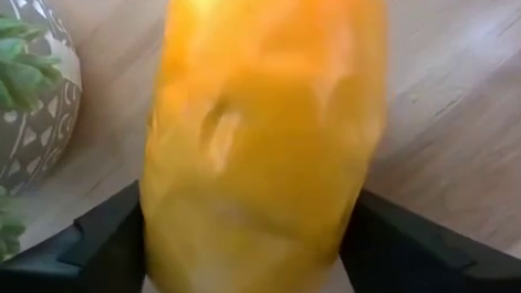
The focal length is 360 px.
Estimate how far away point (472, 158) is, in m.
0.111
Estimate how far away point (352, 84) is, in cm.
7.2
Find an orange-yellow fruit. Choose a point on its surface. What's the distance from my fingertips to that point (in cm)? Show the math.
Where the fingertips would meet: pixel (250, 197), depth ≈ 11.0 cm
Orange-yellow fruit: pixel (259, 132), depth ≈ 7.1 cm
Ahead = object depth − fingertip depth = 7.1 − 11.0 = -3.9 cm
Right of the fingertips ≈ -0.2 cm
Down from the fingertips ≈ -2.0 cm
Straight-line distance = √(ahead² + right² + down²) = √((-3.9)² + (-0.2)² + (-2.0)²) = 4.4 cm
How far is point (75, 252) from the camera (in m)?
0.062
